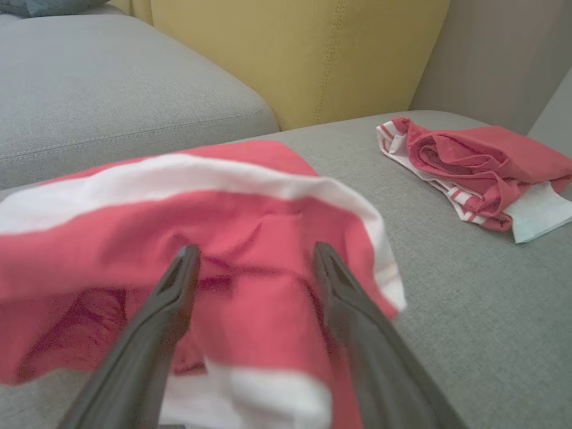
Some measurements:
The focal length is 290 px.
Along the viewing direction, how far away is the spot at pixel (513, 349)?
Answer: 184 millimeters.
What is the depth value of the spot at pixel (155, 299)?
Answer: 74 millimeters.
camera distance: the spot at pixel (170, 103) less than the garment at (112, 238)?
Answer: No.
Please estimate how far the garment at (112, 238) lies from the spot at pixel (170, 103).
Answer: 461 millimeters.
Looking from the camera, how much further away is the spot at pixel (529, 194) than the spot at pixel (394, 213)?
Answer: 48 millimeters.
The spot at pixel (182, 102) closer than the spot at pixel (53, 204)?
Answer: No.
